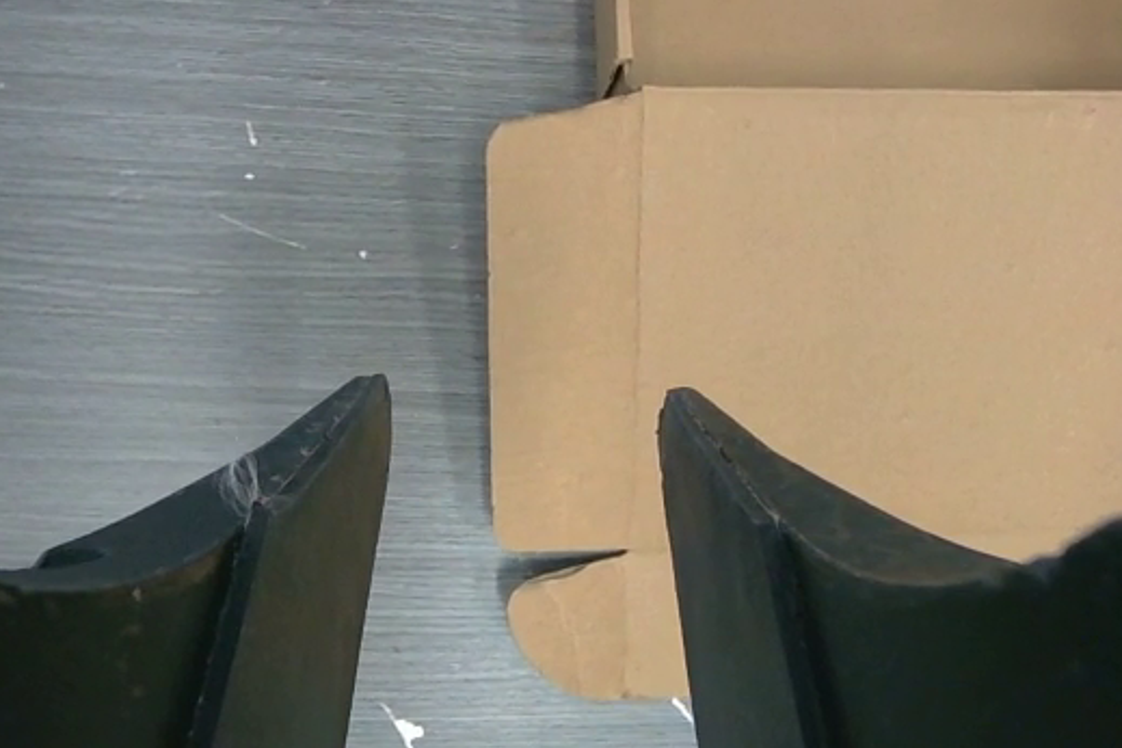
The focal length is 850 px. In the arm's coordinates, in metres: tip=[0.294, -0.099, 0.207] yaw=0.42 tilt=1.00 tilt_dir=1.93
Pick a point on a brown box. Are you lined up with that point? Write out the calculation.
Brown box: at (943, 284)
Going straight down, the gripper lands at: (472, 389)
Offset right in the picture ≈ 0.177 m
Offset up in the picture ≈ 0.040 m
Picture right, in the arm's axes = (cos(yaw), sin(yaw)) = (cos(0.42), sin(0.42)) = (0.913, 0.408)
Picture up, in the arm's axes = (-sin(yaw), cos(yaw)) = (-0.408, 0.913)
Move = offset right · picture right + offset up · picture up = 0.177 · (0.913, 0.408) + 0.040 · (-0.408, 0.913) = (0.145, 0.109) m
Target = tip + move = (0.294, -0.099) + (0.145, 0.109) = (0.439, 0.010) m
Distance to move = √(0.145² + 0.109²) = 0.181 m
Lined up (within 0.02 m)? 0.181 ≥ 0.02, so no
